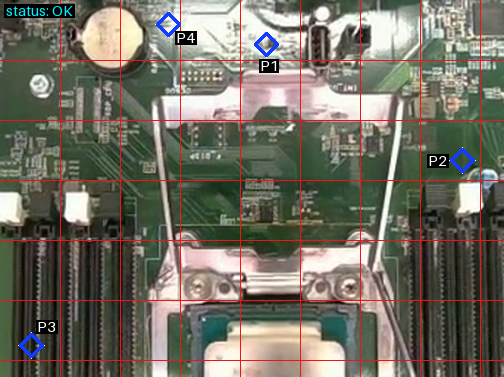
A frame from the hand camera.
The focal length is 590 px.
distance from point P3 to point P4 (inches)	4.3
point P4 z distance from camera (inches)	7.5
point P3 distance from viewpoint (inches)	7.1
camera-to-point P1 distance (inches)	7.4
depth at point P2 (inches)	7.3
